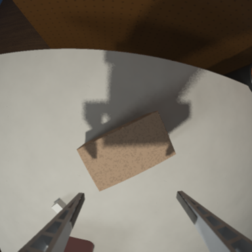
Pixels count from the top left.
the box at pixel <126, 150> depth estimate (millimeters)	191
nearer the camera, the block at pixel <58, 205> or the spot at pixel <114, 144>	spot at pixel <114, 144>
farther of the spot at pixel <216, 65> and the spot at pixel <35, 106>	spot at pixel <216, 65>
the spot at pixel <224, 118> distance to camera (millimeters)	275
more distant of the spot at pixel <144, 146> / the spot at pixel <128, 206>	spot at pixel <128, 206>
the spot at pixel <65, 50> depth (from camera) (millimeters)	239
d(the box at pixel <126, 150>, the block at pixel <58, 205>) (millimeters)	175
